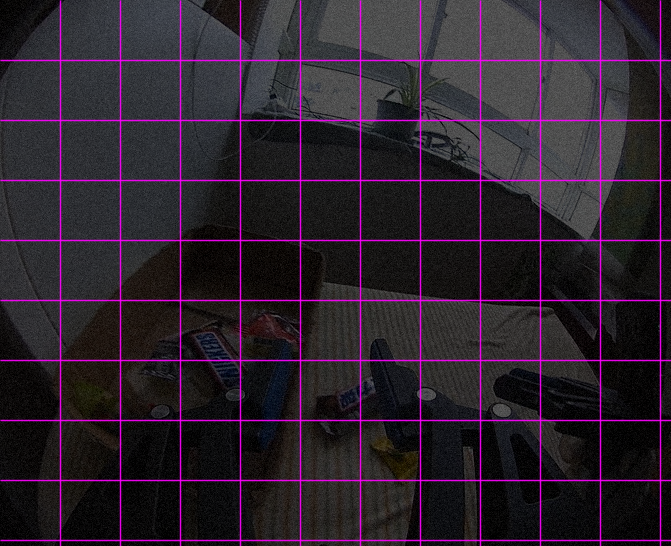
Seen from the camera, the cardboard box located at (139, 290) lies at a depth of 20cm.
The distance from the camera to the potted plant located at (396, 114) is 62cm.
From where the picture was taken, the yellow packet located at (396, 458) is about 17cm away.
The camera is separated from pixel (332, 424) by 19cm.
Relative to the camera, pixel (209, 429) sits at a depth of 6cm.
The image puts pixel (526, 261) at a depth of 82cm.
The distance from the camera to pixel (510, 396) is 14cm.
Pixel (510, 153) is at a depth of 128cm.
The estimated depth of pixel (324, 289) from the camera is 34cm.
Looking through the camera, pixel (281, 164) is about 64cm away.
